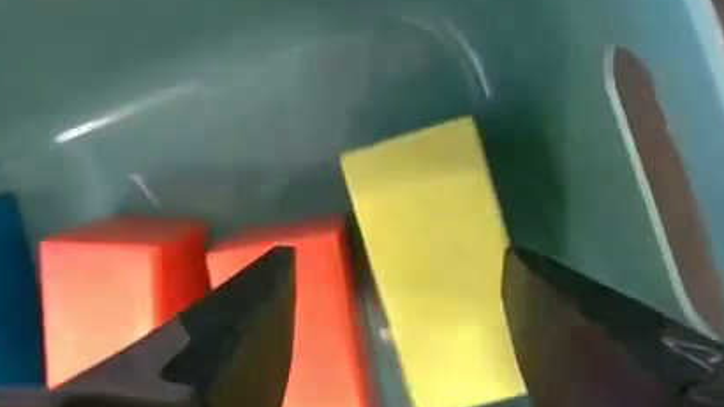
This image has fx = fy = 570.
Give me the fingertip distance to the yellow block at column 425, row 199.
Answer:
1.5 cm.
